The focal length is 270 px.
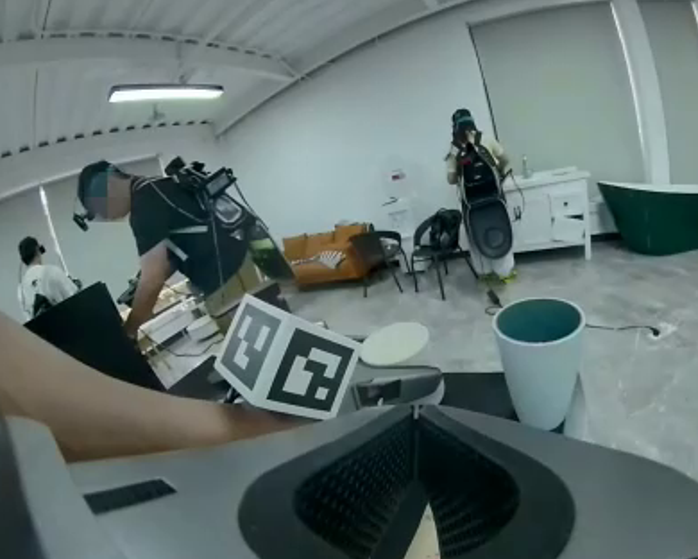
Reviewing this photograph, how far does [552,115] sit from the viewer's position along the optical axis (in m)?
1.850

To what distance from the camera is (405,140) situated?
8.657 ft

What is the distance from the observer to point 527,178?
6.624 feet

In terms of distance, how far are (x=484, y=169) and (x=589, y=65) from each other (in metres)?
1.775

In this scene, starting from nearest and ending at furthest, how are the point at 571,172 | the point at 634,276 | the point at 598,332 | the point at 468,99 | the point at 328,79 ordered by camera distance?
the point at 598,332 < the point at 634,276 < the point at 571,172 < the point at 468,99 < the point at 328,79

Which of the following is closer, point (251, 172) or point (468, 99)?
point (468, 99)

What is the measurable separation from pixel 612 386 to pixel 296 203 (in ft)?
12.306

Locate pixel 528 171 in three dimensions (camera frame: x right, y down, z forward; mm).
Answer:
(1663, -1052, 2072)

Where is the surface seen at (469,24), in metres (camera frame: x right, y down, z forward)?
(1.010, -2.529, 1.846)

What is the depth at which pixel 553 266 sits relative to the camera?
6.206ft

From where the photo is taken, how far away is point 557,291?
5.169 ft

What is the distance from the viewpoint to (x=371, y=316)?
2356mm

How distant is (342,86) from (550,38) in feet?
7.406

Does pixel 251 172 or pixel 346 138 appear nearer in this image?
pixel 346 138

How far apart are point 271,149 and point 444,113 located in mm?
2336

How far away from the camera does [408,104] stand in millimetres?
2468

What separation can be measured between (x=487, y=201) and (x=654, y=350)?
138.0cm

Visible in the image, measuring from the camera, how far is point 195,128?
369.0cm

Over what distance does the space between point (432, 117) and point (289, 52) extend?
69.94 inches

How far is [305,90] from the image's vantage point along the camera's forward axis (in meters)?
2.963

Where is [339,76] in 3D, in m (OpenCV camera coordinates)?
(-0.229, -2.288, 2.695)

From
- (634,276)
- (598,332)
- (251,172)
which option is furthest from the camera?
(251,172)

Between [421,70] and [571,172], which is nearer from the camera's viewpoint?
[571,172]
